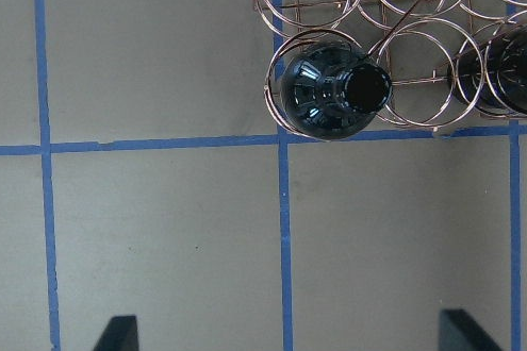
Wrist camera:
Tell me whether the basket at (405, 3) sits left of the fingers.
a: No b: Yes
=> a
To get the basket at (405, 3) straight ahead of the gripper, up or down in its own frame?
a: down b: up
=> b
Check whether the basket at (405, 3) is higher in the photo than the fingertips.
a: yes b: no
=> a
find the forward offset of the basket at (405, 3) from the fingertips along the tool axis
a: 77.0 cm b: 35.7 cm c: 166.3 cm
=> b
